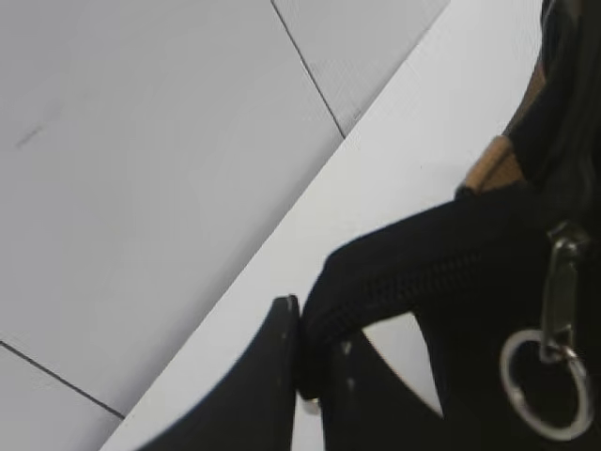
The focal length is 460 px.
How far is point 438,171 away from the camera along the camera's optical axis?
400 mm

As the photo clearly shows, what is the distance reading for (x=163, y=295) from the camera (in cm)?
45.8

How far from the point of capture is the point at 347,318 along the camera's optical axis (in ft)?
0.28

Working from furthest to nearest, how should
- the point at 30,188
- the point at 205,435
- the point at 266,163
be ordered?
1. the point at 266,163
2. the point at 30,188
3. the point at 205,435

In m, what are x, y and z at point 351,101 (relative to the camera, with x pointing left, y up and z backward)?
(-0.060, 0.137, -0.572)

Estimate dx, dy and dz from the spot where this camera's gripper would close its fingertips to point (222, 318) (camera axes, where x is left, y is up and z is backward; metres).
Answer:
(0.071, -0.057, -0.271)

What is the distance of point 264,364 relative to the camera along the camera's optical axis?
0.09 m

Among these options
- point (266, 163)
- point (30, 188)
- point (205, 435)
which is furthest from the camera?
point (266, 163)

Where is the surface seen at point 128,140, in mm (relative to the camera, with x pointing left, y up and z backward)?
(153, 63, -406)

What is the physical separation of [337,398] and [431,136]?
0.39 m

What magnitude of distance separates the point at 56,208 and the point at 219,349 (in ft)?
0.57

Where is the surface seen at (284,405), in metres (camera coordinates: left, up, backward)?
(0.003, -0.030, -0.073)

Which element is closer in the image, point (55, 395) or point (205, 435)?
point (205, 435)

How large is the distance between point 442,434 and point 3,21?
38.6 cm

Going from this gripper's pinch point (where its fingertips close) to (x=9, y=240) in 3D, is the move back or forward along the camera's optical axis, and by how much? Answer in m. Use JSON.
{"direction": "forward", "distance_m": 0.231}

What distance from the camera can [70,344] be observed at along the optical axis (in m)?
0.41

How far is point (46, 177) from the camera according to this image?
364mm

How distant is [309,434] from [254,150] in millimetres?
300

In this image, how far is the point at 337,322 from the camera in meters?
0.09

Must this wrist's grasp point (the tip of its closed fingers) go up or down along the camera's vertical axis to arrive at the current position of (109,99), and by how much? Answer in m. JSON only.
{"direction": "up", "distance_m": 0.127}

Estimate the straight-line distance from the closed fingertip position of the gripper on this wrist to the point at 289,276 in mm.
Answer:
271

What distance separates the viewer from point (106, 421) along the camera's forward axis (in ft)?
1.44

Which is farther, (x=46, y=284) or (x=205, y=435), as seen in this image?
(x=46, y=284)

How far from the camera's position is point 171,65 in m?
0.42

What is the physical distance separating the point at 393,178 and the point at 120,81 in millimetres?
251

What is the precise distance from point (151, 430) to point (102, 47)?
302mm
